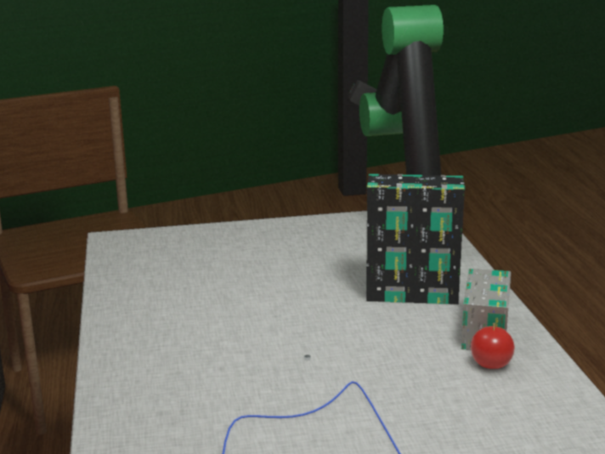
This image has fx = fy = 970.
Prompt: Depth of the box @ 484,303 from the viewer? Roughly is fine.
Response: 1.5 meters

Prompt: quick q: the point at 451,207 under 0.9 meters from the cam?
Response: no

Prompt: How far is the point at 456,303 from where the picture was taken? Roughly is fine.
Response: 1.6 meters

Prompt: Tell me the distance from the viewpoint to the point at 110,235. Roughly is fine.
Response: 1.9 meters

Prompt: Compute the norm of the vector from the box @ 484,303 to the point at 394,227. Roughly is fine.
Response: 0.2 meters

